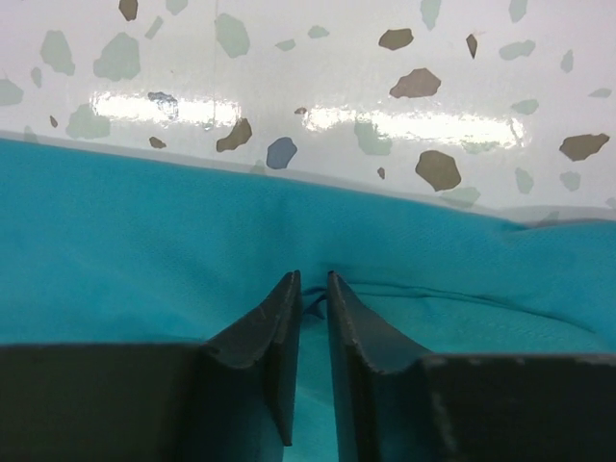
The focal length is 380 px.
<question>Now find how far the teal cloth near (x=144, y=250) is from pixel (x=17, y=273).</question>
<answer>About 7.3 centimeters.</answer>
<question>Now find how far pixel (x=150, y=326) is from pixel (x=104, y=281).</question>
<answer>About 3.3 centimeters.</answer>
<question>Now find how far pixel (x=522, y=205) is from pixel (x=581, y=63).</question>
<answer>About 6.2 centimeters.</answer>
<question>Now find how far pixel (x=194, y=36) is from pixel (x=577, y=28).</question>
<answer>About 15.9 centimeters.</answer>
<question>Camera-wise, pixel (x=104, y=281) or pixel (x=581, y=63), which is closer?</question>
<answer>Pixel (x=581, y=63).</answer>
